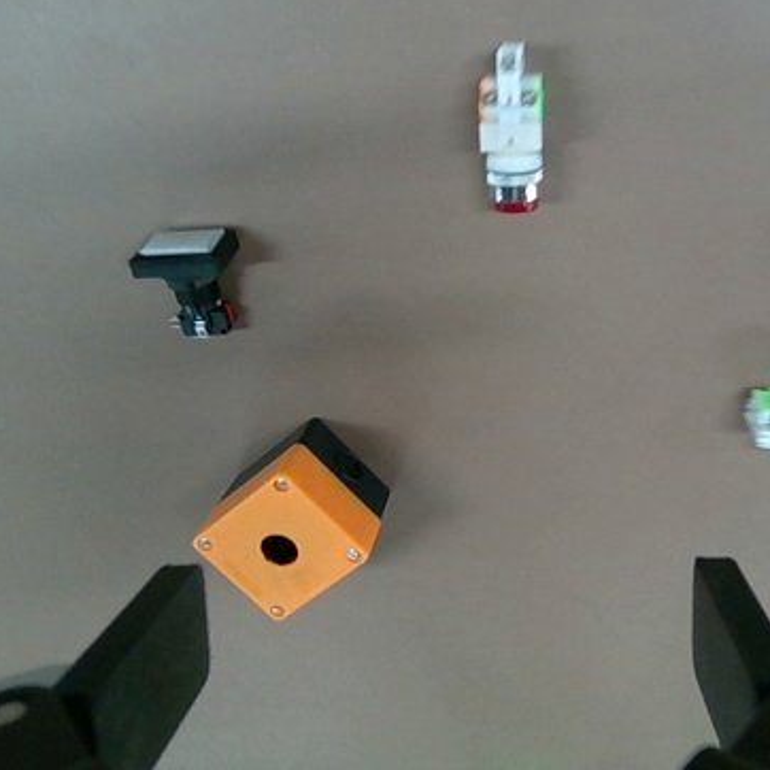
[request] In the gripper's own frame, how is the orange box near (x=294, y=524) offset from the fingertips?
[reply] 0.106 m to the left / 0.103 m down / 0.278 m forward
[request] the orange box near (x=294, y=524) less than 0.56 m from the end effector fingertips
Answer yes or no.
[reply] yes
